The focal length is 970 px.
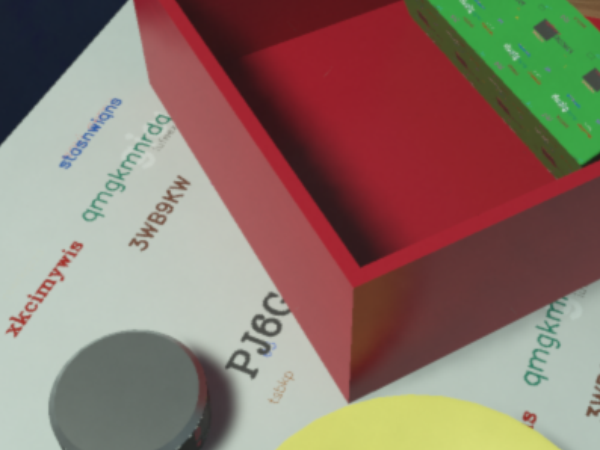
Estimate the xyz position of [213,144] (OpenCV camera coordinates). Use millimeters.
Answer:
(-54, -51, 611)

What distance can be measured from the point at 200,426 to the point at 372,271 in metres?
0.136

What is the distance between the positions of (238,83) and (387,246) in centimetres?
18.2

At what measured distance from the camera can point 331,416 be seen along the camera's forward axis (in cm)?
53.3

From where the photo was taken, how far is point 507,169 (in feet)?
2.170

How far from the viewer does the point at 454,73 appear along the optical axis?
0.721 meters

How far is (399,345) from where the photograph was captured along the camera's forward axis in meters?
0.534

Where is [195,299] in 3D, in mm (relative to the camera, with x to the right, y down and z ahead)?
(-65, 46, 605)

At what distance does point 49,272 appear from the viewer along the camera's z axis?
0.620 m

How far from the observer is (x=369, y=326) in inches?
19.69

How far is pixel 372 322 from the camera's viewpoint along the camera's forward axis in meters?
0.498

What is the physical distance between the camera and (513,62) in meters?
0.620

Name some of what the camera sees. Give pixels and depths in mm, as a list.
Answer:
- can [130,409]: 520 mm
- box [525,44]: 623 mm
